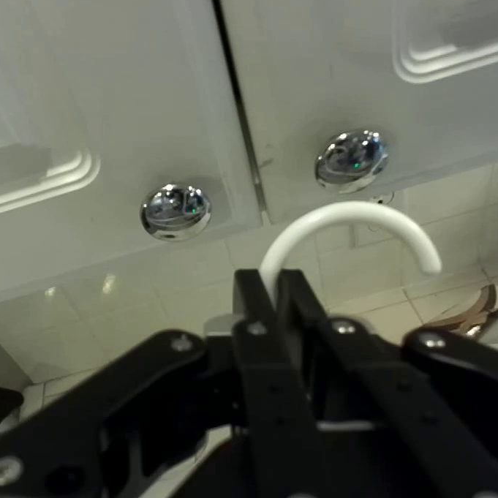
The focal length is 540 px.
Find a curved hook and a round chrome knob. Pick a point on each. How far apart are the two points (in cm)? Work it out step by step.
Curved hook: at (344, 211), depth ≈ 17.0 cm
Round chrome knob: at (175, 208), depth ≈ 23.1 cm
Difference across the image ≈ 5.4 cm
Depth difference = 23.1 - 17.0 = 6.1 cm
Straight-line distance = √(difference across the image² + depth difference²) = √(5.4² + 6.1²) = 8.1 cm
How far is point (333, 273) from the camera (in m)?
0.73
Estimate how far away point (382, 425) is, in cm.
9.2
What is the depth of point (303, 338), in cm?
13.8
